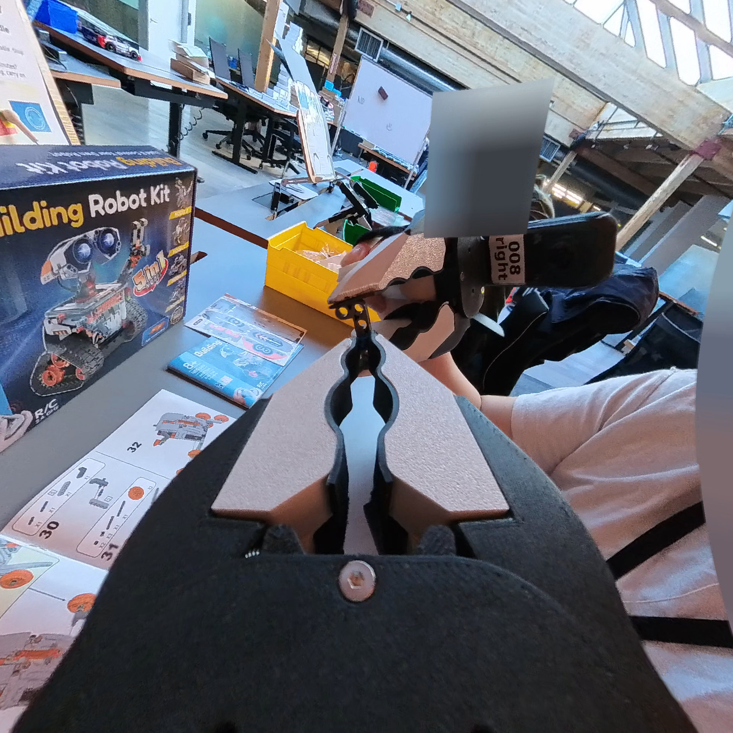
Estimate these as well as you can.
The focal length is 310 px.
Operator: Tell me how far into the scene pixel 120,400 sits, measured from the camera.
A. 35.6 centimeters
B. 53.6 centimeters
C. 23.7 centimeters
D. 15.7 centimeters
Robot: A
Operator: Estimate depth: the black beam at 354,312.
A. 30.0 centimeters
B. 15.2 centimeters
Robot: B
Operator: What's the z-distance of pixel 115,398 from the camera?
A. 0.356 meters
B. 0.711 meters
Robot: A
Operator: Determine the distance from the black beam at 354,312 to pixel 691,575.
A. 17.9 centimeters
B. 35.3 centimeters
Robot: B
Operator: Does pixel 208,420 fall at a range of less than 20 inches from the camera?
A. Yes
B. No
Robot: A
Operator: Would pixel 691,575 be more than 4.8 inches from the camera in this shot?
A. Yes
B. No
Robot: A
